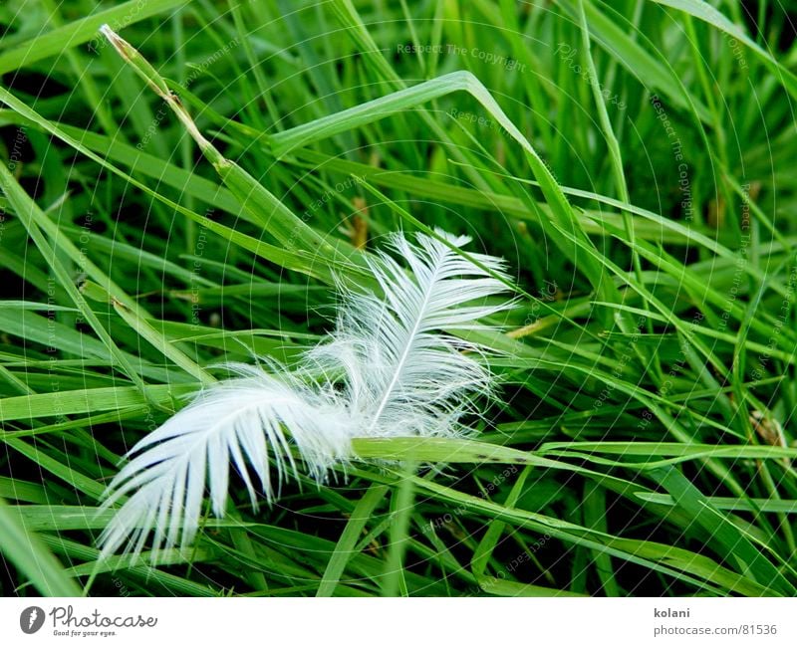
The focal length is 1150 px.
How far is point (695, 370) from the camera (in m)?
0.208
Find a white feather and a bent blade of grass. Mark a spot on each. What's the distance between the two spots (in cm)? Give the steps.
White feather: pixel (315, 410), depth: about 18.6 cm
Bent blade of grass: pixel (496, 112), depth: about 19.1 cm
Offset in the image plane: about 5.7 cm
Depth offset = 19.1 - 18.6 = 0.5 cm
Total distance = sqrt(offset in the image plane^2 + depth offset^2) = sqrt(5.7^2 + 0.5^2) = 5.7 cm
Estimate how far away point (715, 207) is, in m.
0.242
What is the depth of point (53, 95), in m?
0.253
